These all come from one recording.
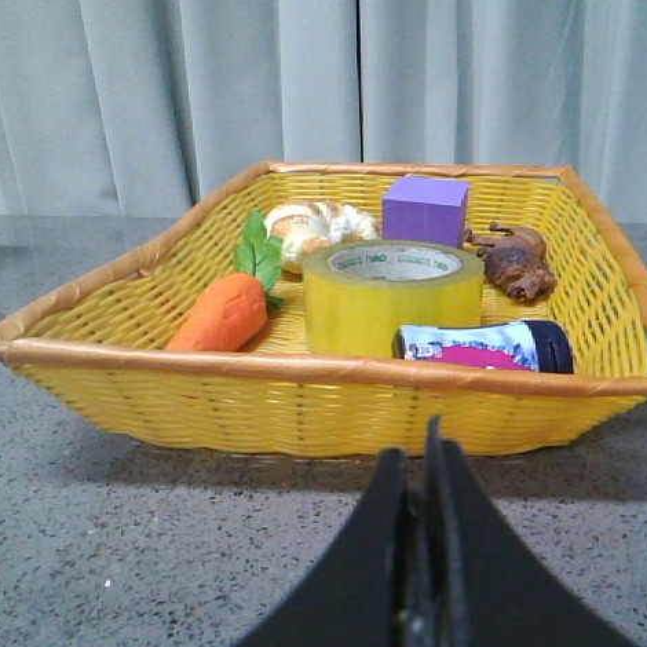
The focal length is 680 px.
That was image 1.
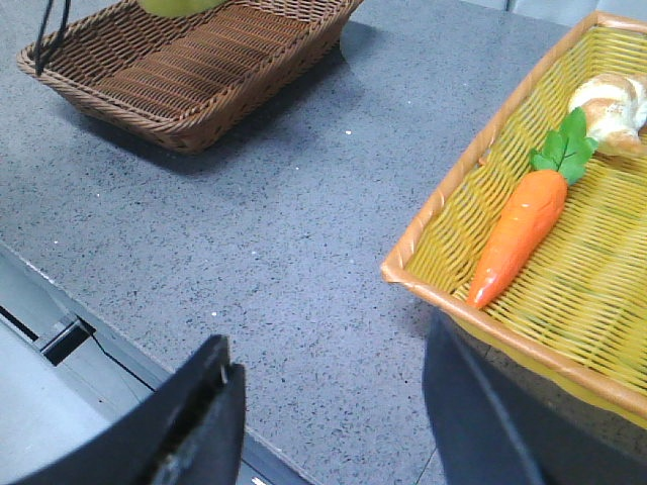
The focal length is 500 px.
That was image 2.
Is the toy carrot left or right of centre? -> right
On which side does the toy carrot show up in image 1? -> left
